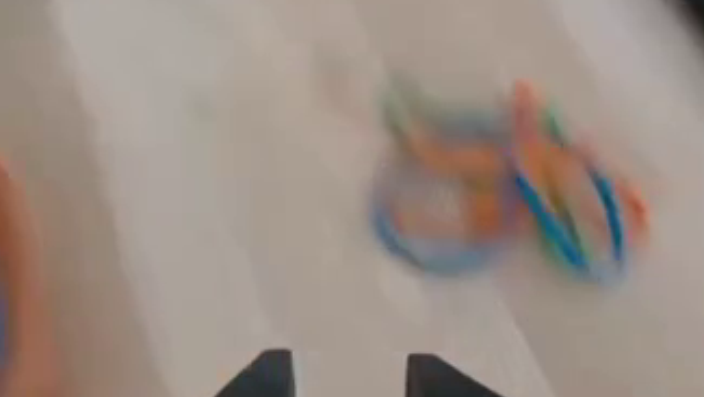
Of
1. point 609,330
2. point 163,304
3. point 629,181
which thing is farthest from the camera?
point 629,181

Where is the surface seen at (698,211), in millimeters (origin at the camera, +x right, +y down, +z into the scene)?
(150, 7, 320)

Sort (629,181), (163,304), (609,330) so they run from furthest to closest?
(629,181)
(609,330)
(163,304)

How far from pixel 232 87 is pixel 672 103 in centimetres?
20.4

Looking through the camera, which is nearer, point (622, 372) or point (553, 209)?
point (622, 372)

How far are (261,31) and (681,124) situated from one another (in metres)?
0.198

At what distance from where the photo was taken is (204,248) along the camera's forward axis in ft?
0.917

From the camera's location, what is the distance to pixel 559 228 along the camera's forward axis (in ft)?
0.996

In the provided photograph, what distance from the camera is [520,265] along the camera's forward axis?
296 millimetres

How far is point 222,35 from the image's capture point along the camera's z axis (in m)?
0.329

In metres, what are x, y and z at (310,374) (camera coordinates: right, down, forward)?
(-0.016, 0.067, 0.262)

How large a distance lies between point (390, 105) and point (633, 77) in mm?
119

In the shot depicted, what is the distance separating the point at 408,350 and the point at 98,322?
0.394 feet

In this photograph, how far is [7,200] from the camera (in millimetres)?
258

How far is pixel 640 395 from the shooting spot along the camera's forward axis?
0.277 m

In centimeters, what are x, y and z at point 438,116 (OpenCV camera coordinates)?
(3.8, -3.6, 32.4)

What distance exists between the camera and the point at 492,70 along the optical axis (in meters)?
0.340

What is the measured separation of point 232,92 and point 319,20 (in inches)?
2.28

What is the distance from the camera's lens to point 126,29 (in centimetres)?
32.3

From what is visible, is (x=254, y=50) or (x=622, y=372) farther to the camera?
(x=254, y=50)

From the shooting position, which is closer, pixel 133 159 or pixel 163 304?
pixel 163 304

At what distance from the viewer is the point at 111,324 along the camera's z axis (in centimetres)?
25.9

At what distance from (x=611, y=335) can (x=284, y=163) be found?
0.151 metres
